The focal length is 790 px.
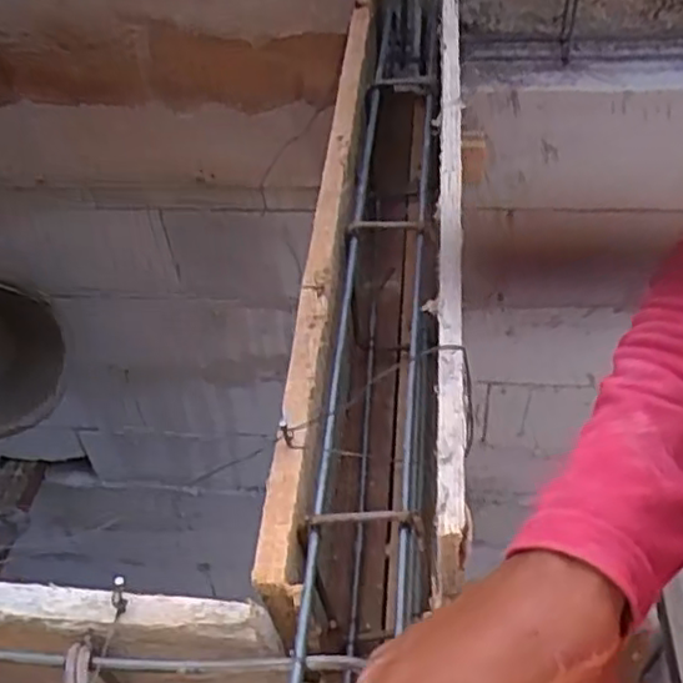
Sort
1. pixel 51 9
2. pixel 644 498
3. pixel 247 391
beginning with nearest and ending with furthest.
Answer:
pixel 644 498 → pixel 51 9 → pixel 247 391

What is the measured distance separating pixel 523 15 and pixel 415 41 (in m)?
0.152

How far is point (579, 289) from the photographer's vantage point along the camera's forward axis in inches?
51.20

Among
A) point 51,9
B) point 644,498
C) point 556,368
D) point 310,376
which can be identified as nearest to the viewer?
point 644,498

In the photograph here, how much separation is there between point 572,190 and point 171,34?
1.987 feet

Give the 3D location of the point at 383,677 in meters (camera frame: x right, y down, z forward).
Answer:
(0.015, 0.122, 0.290)

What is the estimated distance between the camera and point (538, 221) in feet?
3.916

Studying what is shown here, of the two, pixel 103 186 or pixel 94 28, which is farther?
pixel 103 186

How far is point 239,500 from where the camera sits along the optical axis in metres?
1.840

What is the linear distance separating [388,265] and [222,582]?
1610 mm

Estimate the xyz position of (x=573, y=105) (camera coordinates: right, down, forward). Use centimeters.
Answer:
(31.4, -31.9, 106.3)

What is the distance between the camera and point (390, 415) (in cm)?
70.2

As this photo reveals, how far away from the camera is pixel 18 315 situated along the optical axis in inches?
47.92

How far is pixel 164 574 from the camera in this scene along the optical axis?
2.198 metres

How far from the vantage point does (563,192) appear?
1.154 metres

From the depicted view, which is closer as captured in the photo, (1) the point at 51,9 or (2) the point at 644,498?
(2) the point at 644,498

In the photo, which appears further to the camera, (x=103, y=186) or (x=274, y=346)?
(x=274, y=346)

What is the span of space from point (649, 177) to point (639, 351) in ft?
2.871

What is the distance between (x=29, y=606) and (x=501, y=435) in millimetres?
1242

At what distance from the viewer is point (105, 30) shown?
103.6cm

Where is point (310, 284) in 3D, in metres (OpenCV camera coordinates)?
(-0.023, -0.043, 0.584)

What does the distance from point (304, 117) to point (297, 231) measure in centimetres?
24.4

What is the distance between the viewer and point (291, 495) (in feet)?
1.539
